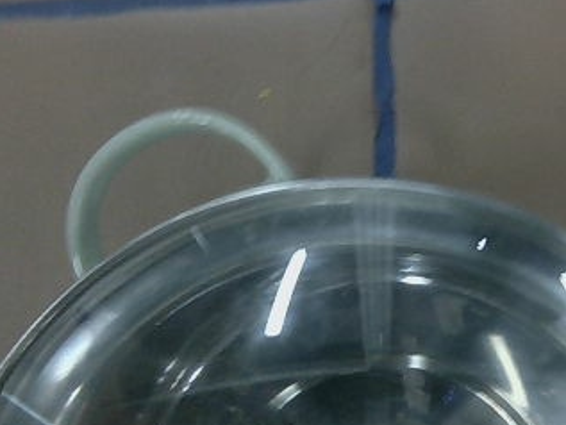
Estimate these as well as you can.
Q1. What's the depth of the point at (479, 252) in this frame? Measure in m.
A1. 0.237 meters.

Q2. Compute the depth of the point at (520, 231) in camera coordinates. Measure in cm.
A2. 22.2 centimeters.

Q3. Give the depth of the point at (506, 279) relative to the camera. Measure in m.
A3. 0.239 meters.

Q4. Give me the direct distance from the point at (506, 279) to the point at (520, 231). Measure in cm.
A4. 2.3 centimeters.

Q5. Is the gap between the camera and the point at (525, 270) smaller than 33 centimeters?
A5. Yes.

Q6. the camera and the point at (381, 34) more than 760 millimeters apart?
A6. No.

